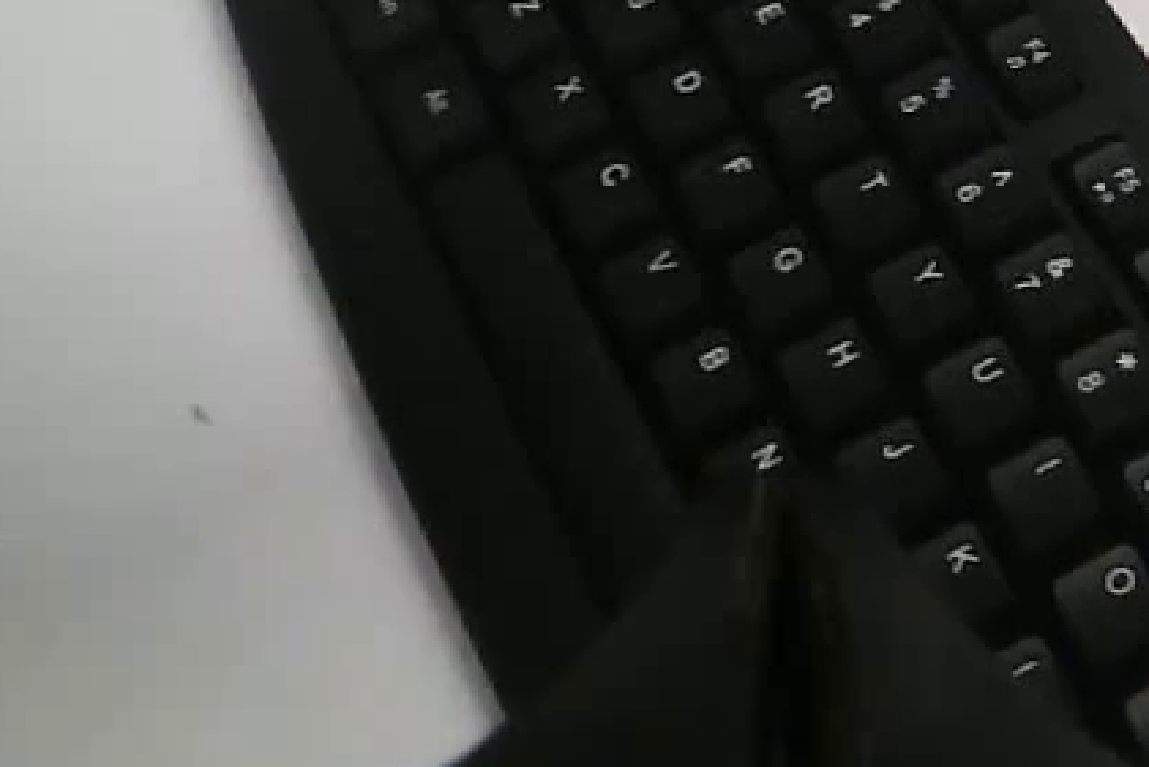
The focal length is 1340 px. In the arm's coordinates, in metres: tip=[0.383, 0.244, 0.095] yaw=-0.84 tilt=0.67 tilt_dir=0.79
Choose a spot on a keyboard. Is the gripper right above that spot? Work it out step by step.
Keyboard: at (721, 140)
Going straight down, the gripper lands at: (791, 664)
Error right in the image ≈ -0.013 m
Error up in the image ≈ 0.087 m
Image right, in the arm's axes = (cos(yaw), sin(yaw)) = (cos(-0.84), sin(-0.84)) = (0.667, -0.745)
Image up, in the arm's axes = (-sin(yaw), cos(yaw)) = (0.745, 0.667)
Move = error right * image right + error up * image up = -0.013 * (0.667, -0.745) + 0.087 * (0.745, 0.667) = (0.056, 0.068) m
Target = tip + move = (0.383, 0.244) + (0.056, 0.068) = (0.439, 0.312) m
Length of the move = sqrt(0.056^2 + 0.068^2) = 0.088 m
Lined up (within 0.02 m)? 0.088 >= 0.02, so no
